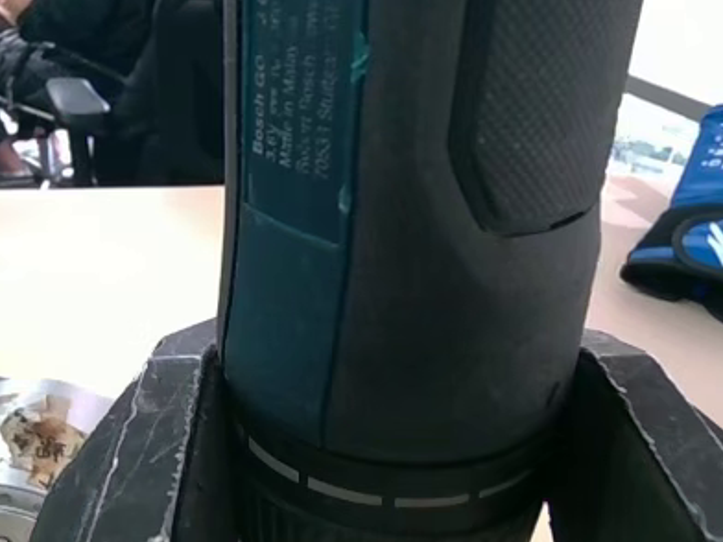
Input: How far from pixel (253, 161) is the barrel at (408, 188) (cm)? Digits only.
Output: 1.4
Input: Work out how far pixel (253, 131) is from the camera's viewpoint. Report lengths in cm. Digits only.
Output: 6.2
Input: Next: depth of pixel (242, 502) minus depth of the barrel at (408, 188). Report lengths in cm. Digits only.
Output: 2.2
Input: I'd like the distance from the camera to pixel (272, 170). Report lengths in cm. Digits only.
Output: 6.2
